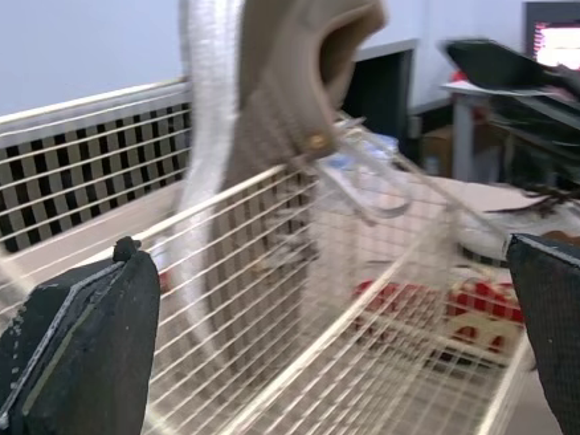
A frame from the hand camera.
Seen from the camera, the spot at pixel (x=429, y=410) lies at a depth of 350 millimeters.
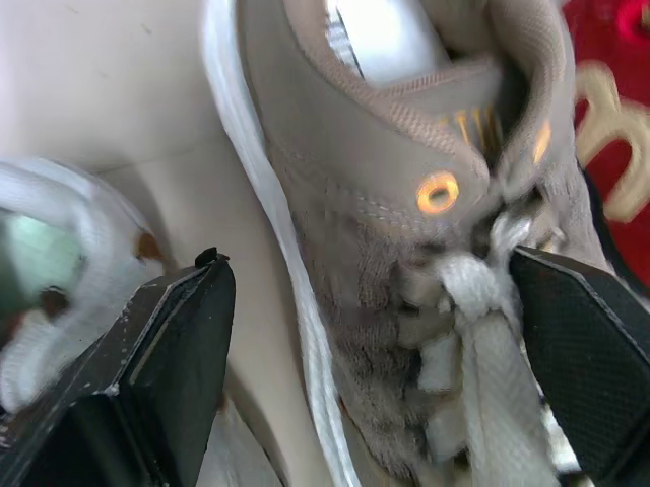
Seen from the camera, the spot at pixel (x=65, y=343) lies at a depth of 98 millimeters.
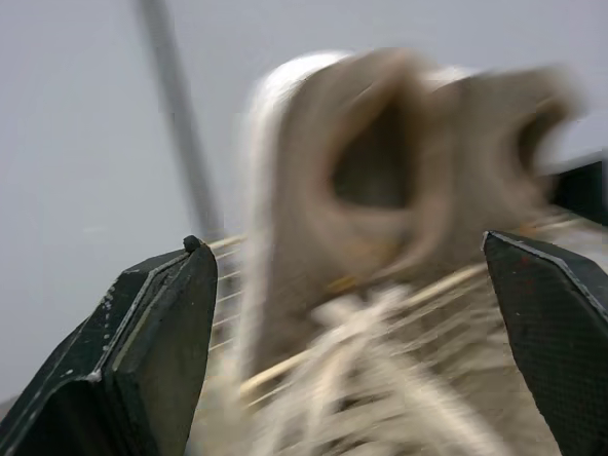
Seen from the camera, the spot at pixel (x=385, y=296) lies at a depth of 176 millimeters.
